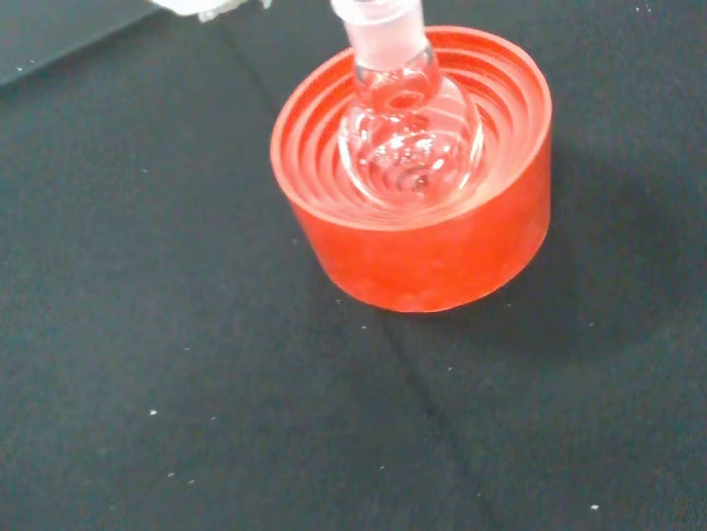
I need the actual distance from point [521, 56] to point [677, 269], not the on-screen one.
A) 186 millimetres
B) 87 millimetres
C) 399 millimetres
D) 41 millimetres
B) 87 millimetres
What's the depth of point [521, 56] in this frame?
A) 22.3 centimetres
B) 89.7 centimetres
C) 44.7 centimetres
A) 22.3 centimetres
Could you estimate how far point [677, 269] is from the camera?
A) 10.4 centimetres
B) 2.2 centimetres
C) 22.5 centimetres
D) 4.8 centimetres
C) 22.5 centimetres
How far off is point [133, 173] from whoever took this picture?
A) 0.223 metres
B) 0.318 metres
B) 0.318 metres
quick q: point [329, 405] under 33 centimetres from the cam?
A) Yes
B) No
A) Yes
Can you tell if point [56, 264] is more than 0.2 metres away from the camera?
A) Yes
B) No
A) Yes
